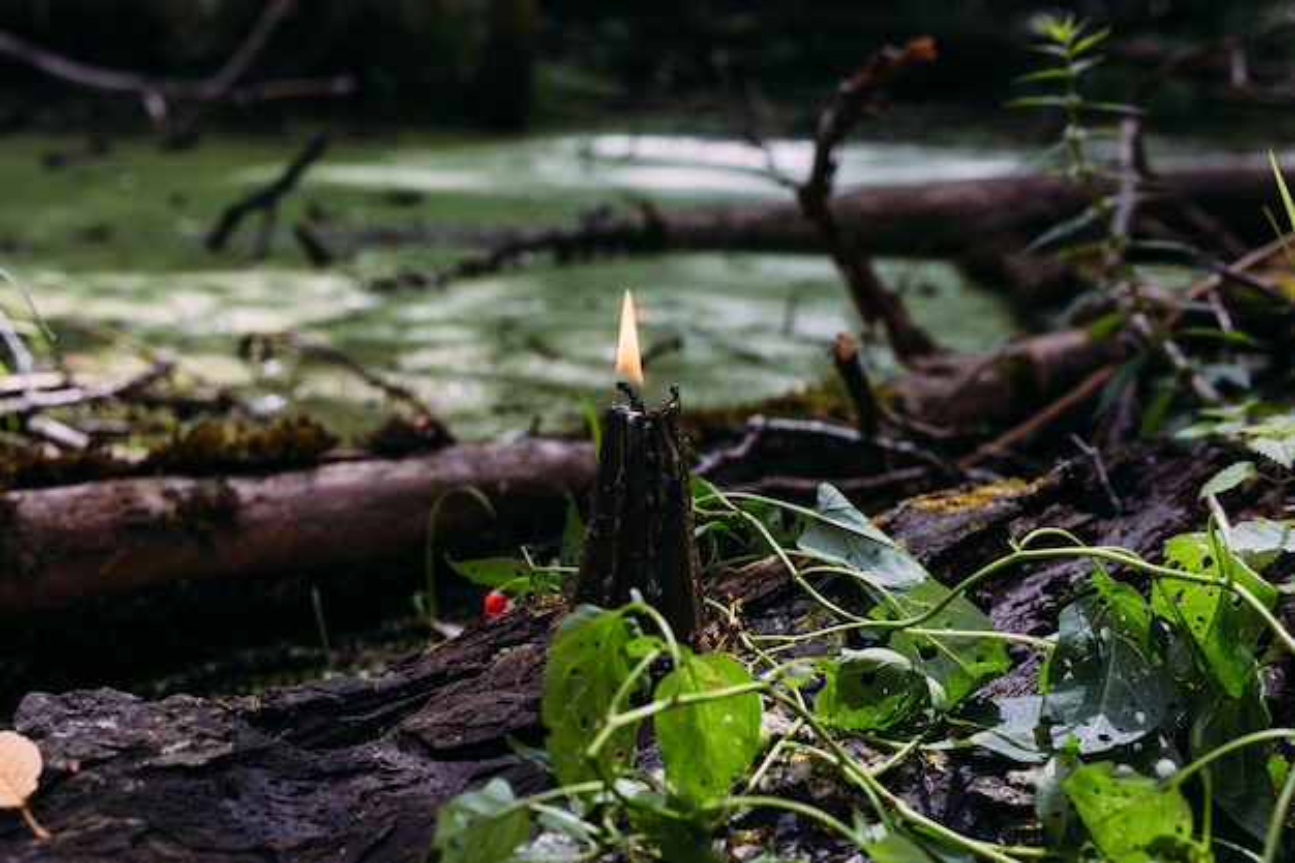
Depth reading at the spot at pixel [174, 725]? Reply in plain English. The distance between the lens and the spot at pixel [174, 725] is 1.63 meters.
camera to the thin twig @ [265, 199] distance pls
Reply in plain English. The distance from the camera to the thin twig @ [265, 199] is 4.01 meters.
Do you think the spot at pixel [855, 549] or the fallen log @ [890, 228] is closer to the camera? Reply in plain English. Weighing the spot at pixel [855, 549] against the fallen log @ [890, 228] for camera distance, the nearer is the spot at pixel [855, 549].
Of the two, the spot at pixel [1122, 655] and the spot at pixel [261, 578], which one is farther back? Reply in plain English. Between the spot at pixel [1122, 655] and the spot at pixel [261, 578], the more distant from the lens is the spot at pixel [261, 578].
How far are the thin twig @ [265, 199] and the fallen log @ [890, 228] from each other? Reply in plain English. The Euclidean distance from the thin twig @ [265, 199] to the fallen log @ [890, 228] measures 1.44 meters.
